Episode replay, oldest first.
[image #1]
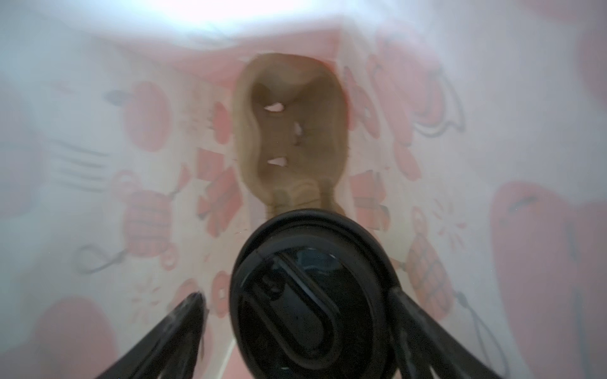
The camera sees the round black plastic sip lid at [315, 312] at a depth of ten centimetres.
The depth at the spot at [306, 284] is ten centimetres.
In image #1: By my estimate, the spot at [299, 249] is ten centimetres from the camera.
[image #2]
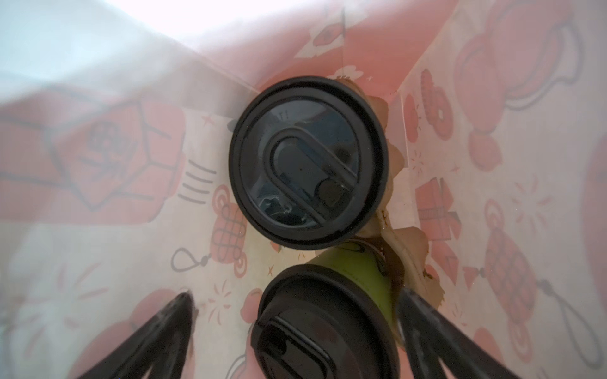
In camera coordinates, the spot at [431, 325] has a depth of seven centimetres.
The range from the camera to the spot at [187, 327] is nine centimetres.
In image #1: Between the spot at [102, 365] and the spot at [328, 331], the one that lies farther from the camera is the spot at [102, 365].
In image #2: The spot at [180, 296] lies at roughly nine centimetres from the camera.
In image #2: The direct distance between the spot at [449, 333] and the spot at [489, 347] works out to fourteen centimetres.
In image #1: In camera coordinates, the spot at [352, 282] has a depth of ten centimetres.
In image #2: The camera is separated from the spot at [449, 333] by seven centimetres.
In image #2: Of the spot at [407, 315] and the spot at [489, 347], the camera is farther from the spot at [489, 347].
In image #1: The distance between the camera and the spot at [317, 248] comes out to ten centimetres.
